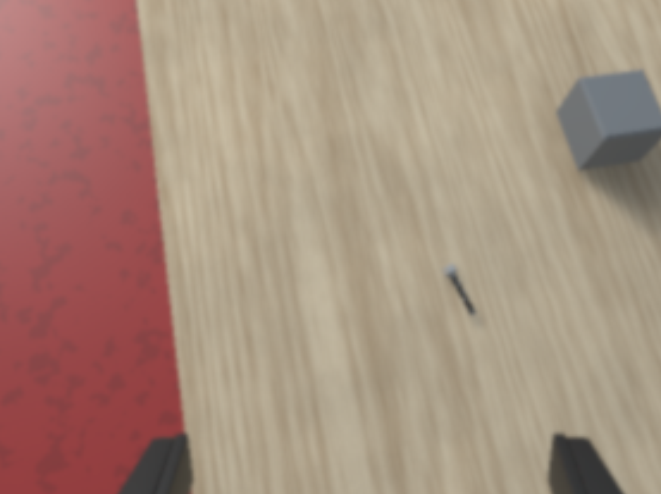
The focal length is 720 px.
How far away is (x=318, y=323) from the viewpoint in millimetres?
250

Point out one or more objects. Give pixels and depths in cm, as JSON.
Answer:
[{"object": "cube", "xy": [612, 120], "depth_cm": 25.5}, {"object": "bolt", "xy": [459, 287], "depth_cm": 25.4}]

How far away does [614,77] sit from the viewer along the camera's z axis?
0.262 metres

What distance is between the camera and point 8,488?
0.228 meters

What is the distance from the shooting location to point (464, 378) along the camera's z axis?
0.247 meters

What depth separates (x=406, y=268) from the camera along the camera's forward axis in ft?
0.851

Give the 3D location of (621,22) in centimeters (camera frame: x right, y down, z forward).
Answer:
(13.1, -10.0, 30.6)

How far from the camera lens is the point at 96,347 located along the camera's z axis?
0.799ft

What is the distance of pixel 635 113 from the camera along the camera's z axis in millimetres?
257

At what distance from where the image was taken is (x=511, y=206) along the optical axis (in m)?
0.271
